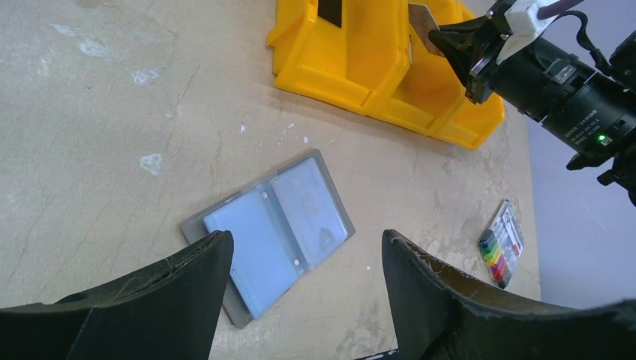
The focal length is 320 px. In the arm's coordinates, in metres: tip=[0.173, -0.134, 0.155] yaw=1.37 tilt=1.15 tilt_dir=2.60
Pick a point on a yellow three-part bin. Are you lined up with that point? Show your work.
Yellow three-part bin: pixel (347, 64)
Where the gripper would land if it went straight down: (202, 242)
Gap right in the picture ≈ 0.151 m
Gap up in the picture ≈ 0.214 m
Picture right, in the arm's axes = (cos(yaw), sin(yaw)) = (cos(1.37), sin(1.37)) = (0.199, 0.980)
Picture up, in the arm's axes = (-sin(yaw), cos(yaw)) = (-0.980, 0.199)
Move = gap right × picture right + gap up × picture up = 0.151 × (0.199, 0.980) + 0.214 × (-0.980, 0.199) = (-0.180, 0.191) m
Target = tip + move = (0.173, -0.134) + (-0.180, 0.191) = (-0.007, 0.057) m
Distance to move = √((-0.180)² + 0.191²) = 0.262 m
Lined up (within 0.02 m)? 0.262 ≥ 0.02, so no
